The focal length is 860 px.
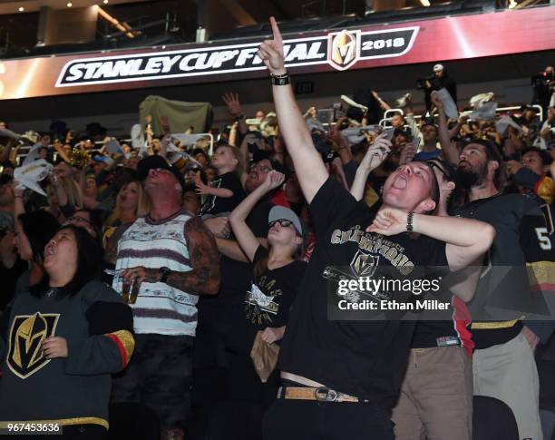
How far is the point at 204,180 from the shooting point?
26.5ft

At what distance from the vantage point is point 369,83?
58.7ft

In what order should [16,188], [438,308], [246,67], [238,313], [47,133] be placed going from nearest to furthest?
[438,308]
[238,313]
[16,188]
[47,133]
[246,67]

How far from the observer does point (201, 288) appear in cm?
518

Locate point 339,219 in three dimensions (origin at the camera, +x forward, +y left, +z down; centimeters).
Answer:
(346, -25, 0)

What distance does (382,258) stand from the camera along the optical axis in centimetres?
332

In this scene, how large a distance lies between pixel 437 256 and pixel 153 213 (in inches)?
104

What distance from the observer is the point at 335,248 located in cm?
338

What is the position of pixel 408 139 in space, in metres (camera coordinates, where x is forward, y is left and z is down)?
(9.29, -1.41, -0.87)

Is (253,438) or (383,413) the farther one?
(253,438)

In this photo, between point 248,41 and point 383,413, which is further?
point 248,41

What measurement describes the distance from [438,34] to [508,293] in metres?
12.2

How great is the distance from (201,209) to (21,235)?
5.39 ft

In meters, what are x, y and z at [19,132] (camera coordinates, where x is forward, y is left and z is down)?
(21.95, 6.57, -2.22)

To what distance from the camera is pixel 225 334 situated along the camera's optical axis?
5621 millimetres

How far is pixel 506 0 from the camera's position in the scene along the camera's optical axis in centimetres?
1614

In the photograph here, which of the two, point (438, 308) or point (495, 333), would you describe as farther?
point (495, 333)

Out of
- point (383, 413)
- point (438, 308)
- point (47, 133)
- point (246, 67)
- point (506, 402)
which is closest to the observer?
point (383, 413)

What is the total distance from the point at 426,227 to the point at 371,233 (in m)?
0.25

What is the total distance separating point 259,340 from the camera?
5.14m

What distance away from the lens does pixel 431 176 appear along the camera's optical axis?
368 cm

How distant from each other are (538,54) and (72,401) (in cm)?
1408

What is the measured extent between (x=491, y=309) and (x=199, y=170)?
4.31m
